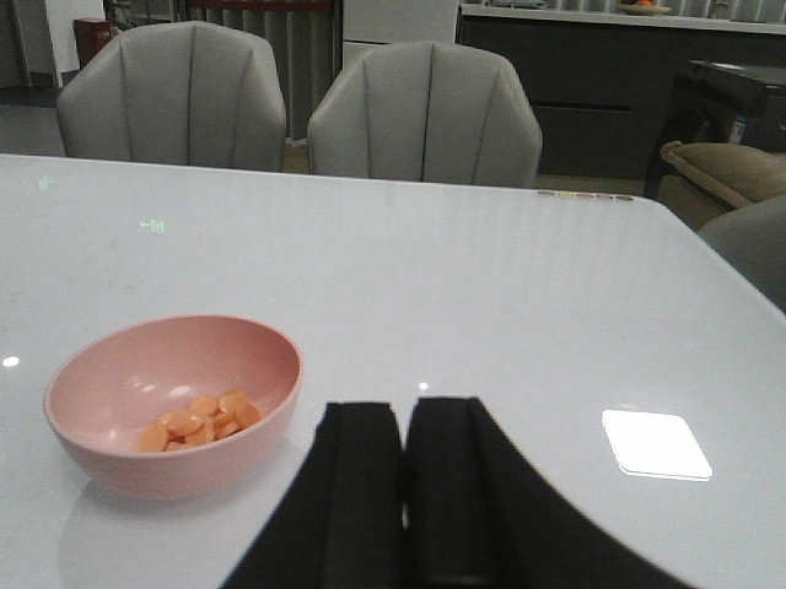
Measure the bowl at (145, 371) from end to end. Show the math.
Actual size ≈ 12.1 cm
Endpoints: (44, 407), (294, 407)
Size in pixels = 294 - 44 = 250 px
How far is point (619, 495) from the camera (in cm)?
35.5
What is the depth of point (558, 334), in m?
0.519
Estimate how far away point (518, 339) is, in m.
0.509
